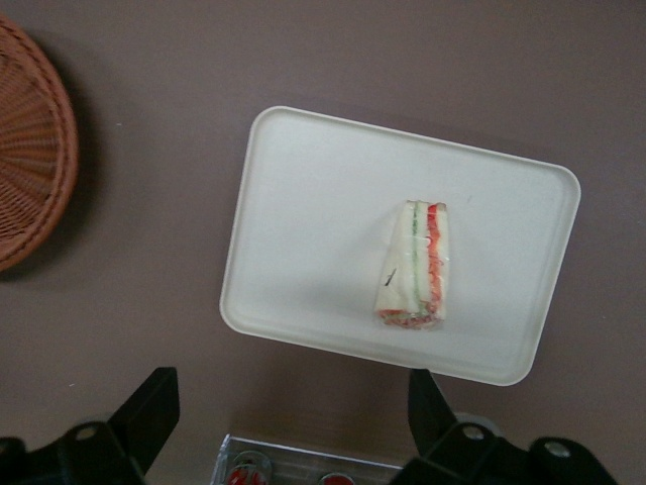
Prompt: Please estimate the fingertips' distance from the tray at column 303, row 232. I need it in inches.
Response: 11.8 in

